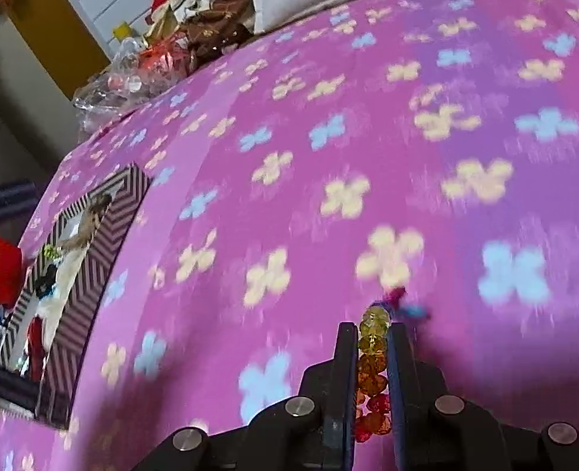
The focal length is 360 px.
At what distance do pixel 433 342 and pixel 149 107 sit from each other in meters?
0.854

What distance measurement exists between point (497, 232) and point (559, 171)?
0.200 ft

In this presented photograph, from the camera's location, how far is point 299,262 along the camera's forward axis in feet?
0.768

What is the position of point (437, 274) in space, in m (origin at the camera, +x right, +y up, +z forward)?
(0.076, -0.020, 0.177)

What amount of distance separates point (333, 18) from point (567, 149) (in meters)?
0.523

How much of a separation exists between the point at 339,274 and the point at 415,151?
0.351 ft

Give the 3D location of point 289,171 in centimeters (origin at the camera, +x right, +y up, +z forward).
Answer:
(-0.1, 5.4, 30.6)

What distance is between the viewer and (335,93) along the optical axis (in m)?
0.359

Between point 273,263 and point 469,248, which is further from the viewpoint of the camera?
point 273,263

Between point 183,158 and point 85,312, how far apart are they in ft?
0.740

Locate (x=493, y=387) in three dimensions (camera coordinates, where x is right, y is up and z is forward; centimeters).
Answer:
(8.4, -6.6, 12.8)

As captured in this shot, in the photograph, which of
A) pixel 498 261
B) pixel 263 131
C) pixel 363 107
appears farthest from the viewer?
pixel 263 131

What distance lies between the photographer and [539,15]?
0.949 feet

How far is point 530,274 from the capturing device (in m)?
0.147

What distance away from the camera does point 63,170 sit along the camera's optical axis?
855 mm

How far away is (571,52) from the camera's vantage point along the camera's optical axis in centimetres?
22.5

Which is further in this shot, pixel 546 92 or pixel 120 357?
pixel 120 357

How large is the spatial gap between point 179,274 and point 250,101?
268 mm

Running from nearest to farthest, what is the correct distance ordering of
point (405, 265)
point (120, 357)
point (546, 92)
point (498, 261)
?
point (498, 261), point (405, 265), point (546, 92), point (120, 357)

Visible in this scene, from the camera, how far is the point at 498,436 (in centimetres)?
5.8

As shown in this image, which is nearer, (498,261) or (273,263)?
(498,261)

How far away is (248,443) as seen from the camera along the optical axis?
0.067m

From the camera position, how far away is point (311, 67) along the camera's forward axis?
1.455 feet
